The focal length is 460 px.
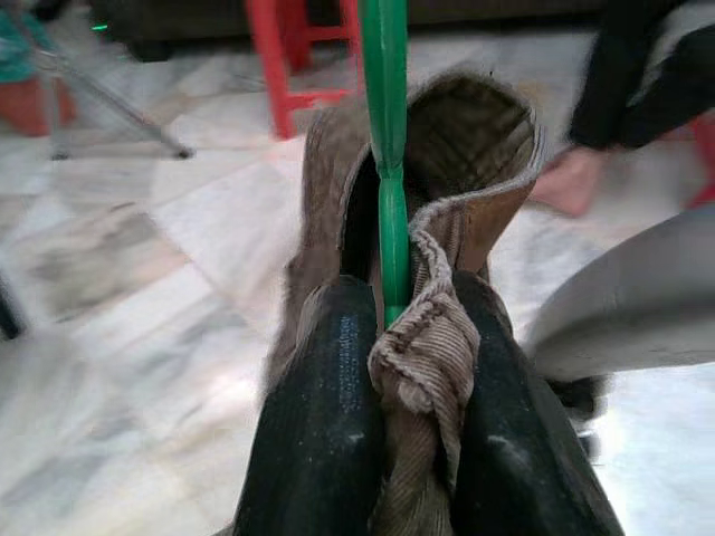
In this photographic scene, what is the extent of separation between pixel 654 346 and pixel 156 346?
0.90 meters

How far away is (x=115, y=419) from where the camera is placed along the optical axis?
0.86 meters

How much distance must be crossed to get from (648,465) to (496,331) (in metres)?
0.87

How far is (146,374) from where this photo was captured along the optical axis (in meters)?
0.91

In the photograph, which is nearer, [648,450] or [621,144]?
[648,450]

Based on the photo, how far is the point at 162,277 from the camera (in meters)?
1.03

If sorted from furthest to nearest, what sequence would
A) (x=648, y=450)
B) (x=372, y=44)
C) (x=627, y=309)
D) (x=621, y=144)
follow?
(x=621, y=144), (x=648, y=450), (x=627, y=309), (x=372, y=44)

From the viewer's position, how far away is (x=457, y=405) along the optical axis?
0.06 m

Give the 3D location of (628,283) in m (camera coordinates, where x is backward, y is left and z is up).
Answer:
(-0.310, -0.186, -0.009)

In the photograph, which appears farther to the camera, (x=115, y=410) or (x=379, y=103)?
(x=115, y=410)

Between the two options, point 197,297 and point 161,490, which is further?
point 197,297

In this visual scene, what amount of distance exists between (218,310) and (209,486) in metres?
0.35

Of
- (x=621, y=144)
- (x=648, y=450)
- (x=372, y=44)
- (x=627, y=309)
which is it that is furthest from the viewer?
(x=621, y=144)

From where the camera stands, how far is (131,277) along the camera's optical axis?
1.04 m

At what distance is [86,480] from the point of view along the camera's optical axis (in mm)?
811

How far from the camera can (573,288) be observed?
370 mm

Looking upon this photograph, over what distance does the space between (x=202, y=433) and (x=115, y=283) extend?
43.7cm

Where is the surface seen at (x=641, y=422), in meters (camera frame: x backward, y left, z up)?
(-0.777, -0.489, -0.267)

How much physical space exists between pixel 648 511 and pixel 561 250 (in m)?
0.51

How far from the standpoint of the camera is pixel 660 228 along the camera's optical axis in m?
0.31

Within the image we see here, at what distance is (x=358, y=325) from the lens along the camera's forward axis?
6.6 cm

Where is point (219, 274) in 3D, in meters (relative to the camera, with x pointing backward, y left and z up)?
(-1.022, 0.326, -0.011)

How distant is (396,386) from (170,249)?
1117mm
